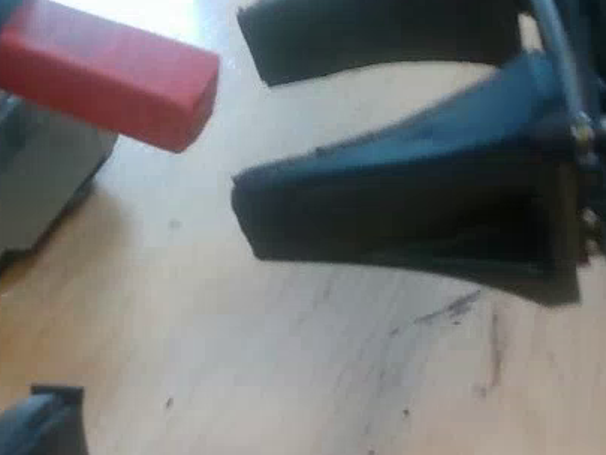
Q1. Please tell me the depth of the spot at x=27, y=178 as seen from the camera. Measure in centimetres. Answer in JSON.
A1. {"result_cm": 33.1}

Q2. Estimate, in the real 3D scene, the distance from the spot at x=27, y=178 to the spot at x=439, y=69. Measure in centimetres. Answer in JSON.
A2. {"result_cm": 22.4}

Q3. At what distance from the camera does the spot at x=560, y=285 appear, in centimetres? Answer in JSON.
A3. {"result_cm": 18.8}

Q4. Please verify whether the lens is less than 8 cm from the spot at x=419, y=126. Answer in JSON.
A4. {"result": false}

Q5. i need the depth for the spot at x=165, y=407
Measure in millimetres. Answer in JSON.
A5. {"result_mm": 320}

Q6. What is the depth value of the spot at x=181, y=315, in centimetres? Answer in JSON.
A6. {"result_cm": 34.7}

